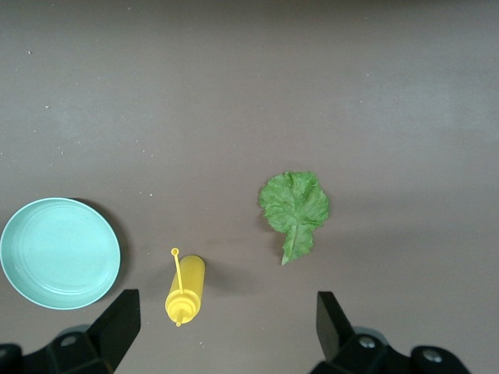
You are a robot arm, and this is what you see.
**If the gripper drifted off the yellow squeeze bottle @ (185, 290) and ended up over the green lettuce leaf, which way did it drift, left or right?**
right

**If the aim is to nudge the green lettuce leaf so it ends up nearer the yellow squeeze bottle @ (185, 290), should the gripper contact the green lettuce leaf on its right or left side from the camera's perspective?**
right

